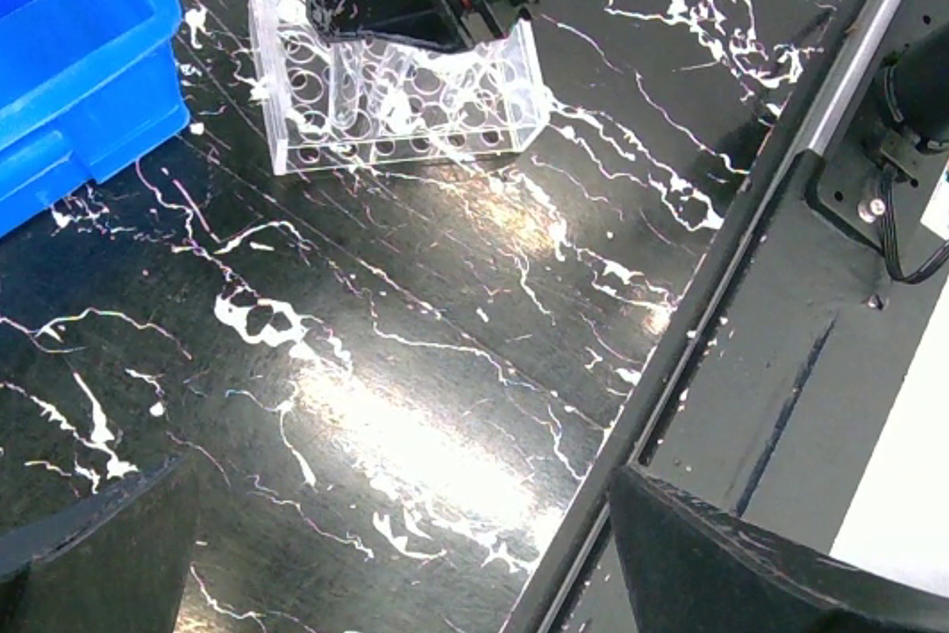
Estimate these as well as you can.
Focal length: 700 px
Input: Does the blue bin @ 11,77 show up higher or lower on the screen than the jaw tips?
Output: higher
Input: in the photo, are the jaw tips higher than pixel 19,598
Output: yes
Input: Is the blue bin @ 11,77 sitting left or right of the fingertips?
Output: left
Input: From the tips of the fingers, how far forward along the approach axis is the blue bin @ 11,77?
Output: around 9.0 in
